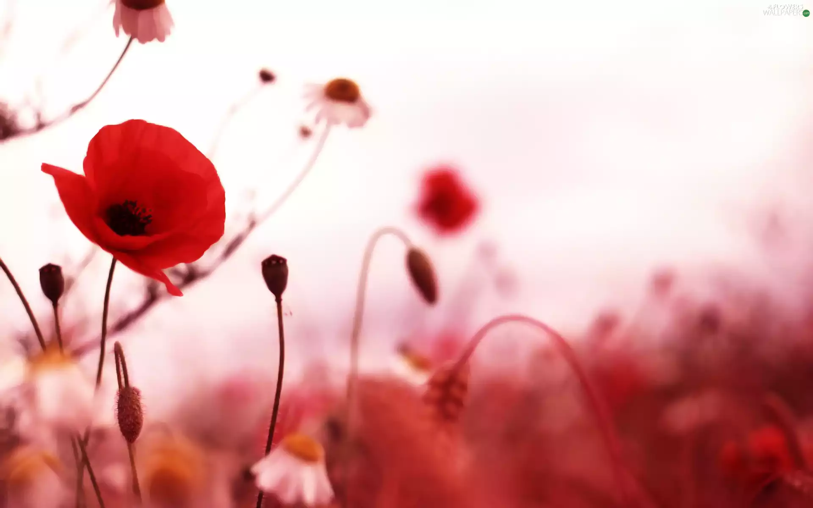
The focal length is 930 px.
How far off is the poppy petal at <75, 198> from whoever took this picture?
12.1 inches

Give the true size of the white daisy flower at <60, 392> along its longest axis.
1.1 inches

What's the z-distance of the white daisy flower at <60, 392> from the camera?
11.8 inches

